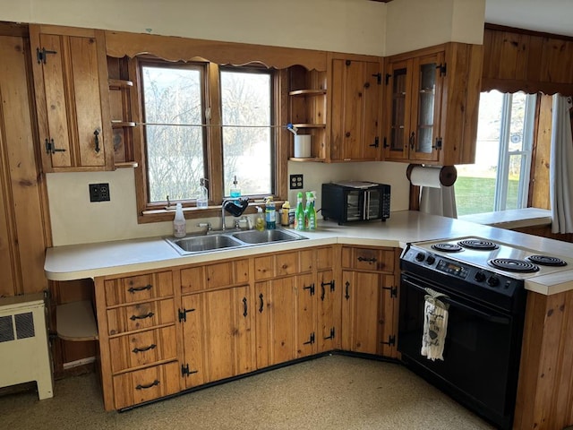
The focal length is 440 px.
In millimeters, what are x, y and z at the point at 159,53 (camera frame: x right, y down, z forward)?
(-746, -952, 2566)

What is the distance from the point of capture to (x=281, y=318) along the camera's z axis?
9.09 ft

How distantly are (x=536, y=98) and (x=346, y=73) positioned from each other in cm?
245

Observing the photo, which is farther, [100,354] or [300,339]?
[300,339]

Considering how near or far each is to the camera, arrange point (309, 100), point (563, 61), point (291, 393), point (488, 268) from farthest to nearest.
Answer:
point (563, 61), point (309, 100), point (291, 393), point (488, 268)

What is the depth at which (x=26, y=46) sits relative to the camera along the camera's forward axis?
2.41m

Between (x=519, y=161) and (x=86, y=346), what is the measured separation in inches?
169

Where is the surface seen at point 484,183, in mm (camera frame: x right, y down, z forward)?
(1999, -320, 4391)

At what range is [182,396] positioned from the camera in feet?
8.41

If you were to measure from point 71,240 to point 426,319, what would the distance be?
217 cm

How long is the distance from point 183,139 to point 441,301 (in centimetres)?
193

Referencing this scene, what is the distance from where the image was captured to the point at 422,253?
2.55 meters

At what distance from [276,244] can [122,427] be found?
4.25ft

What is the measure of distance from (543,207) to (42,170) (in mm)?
4573

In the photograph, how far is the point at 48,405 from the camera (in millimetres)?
2488

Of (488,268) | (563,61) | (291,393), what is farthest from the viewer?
(563,61)

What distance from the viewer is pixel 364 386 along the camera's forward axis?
8.73 ft

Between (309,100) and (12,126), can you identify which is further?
(309,100)

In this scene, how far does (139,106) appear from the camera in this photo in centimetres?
276

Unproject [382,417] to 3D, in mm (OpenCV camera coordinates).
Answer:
(524, 1099, 2371)

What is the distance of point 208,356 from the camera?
101 inches

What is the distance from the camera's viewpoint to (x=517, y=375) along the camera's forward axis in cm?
214
